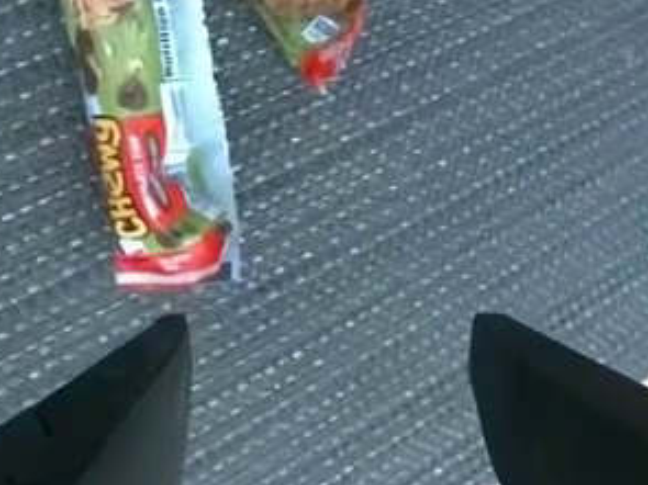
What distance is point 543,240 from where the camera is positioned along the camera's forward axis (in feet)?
0.899

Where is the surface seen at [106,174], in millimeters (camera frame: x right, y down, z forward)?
(-56, -18, 181)

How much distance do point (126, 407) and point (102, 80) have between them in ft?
0.392

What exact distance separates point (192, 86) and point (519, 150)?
12.8 centimetres

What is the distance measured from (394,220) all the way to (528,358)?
15.4cm

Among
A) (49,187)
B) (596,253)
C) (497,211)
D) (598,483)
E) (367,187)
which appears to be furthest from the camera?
(596,253)

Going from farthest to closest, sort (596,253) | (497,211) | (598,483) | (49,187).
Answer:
(596,253), (497,211), (49,187), (598,483)

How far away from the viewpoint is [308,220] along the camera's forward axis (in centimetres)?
22.8

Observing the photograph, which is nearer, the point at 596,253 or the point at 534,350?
the point at 534,350

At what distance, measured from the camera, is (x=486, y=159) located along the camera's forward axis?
0.255 m

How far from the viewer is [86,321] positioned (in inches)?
7.95

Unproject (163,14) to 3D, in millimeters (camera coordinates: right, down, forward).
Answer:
(-41, -58, 178)

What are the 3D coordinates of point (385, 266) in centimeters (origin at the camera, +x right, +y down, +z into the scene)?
(2.0, 0.8, 24.4)

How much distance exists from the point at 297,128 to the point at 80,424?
0.162 m

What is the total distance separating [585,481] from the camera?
0.259 ft

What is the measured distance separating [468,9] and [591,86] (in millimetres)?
62

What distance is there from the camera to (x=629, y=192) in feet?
0.951

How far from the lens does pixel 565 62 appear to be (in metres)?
0.264

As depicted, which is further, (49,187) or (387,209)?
(387,209)

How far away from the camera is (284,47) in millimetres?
207

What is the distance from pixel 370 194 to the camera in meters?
0.237

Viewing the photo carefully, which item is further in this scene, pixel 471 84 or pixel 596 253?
pixel 596 253

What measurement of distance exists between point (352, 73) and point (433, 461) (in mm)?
145
